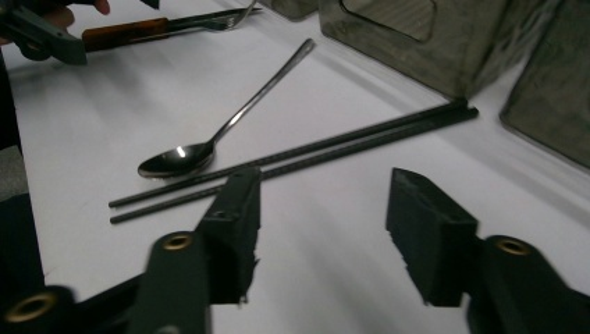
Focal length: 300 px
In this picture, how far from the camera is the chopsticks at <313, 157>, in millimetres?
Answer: 189 millimetres, roughly.
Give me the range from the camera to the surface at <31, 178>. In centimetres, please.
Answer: Around 22.5 centimetres.
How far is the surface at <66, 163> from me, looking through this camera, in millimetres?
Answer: Maybe 229 millimetres.
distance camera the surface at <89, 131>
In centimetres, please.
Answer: Depth: 24.8 centimetres.
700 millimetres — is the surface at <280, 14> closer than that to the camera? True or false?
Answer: true
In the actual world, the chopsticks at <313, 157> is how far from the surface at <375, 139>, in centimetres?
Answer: I'd say 4.0 centimetres.
